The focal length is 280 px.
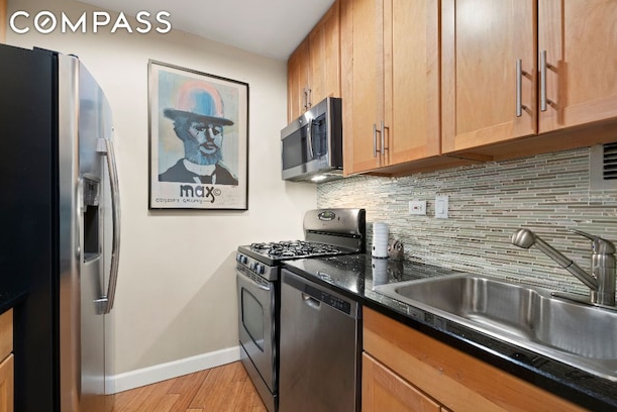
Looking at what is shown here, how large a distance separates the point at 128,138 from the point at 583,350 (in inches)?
99.9

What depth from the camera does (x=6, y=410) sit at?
95 cm

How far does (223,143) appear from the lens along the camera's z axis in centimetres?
226

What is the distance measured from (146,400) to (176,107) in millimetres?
2006

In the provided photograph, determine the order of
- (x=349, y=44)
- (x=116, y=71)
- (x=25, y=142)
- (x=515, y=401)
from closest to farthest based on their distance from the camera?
1. (x=515, y=401)
2. (x=25, y=142)
3. (x=349, y=44)
4. (x=116, y=71)

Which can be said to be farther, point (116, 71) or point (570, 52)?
point (116, 71)

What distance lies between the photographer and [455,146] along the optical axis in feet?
3.41

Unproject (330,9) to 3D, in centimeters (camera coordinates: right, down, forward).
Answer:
(15, -127, 183)

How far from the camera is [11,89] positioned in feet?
3.39

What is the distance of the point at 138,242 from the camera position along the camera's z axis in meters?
2.00

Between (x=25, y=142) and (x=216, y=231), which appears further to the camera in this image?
(x=216, y=231)

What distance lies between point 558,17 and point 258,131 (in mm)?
1997

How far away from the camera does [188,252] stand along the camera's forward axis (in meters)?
2.15

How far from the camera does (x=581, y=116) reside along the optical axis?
721mm

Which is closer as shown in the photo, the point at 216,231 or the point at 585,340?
the point at 585,340

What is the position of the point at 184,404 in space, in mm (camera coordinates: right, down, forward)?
(-785, 1259, 1788)

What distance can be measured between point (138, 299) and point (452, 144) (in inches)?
85.1

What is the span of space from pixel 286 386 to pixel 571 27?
1.81 m

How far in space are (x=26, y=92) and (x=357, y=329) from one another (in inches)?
58.6

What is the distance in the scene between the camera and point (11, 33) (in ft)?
5.55

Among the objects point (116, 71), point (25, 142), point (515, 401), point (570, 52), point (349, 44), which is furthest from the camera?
point (116, 71)

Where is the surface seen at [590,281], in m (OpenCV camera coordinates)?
(0.88, 0.24, 0.86)

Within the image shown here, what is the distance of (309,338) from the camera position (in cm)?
129
